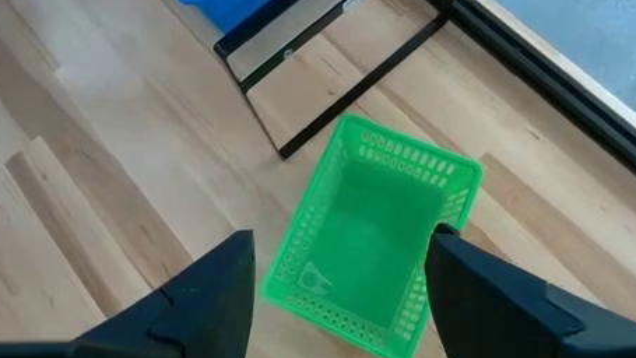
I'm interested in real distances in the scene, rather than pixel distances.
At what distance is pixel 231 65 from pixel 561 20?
4.729ft

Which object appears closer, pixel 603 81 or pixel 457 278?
pixel 457 278

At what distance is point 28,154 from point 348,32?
0.33 m

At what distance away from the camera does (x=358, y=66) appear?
1.403 ft

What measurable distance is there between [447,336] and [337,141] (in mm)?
270

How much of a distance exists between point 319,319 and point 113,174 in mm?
236

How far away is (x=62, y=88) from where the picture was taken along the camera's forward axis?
445mm

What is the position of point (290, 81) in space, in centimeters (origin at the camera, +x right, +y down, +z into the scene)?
(-2.7, -9.2, 42.9)

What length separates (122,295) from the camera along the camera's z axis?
38.5 centimetres

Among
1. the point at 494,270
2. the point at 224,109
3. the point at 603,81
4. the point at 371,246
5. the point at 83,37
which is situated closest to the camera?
the point at 494,270

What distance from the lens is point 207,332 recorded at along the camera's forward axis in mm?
66

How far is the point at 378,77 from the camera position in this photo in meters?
0.42

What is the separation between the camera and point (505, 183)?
38.8 centimetres

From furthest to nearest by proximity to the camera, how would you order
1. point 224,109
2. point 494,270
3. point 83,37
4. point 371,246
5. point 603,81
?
point 603,81
point 83,37
point 224,109
point 371,246
point 494,270

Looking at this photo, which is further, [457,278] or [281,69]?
[281,69]

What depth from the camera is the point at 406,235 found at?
15.01 inches

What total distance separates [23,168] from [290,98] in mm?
266

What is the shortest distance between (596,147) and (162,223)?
38.0 cm

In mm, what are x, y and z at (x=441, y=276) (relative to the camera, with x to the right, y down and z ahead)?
(26, 20, 96)

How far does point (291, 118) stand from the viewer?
419mm

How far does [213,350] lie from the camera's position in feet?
0.23

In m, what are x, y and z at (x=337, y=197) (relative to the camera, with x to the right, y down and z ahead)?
(0.016, 0.016, 0.393)

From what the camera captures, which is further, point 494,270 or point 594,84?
point 594,84
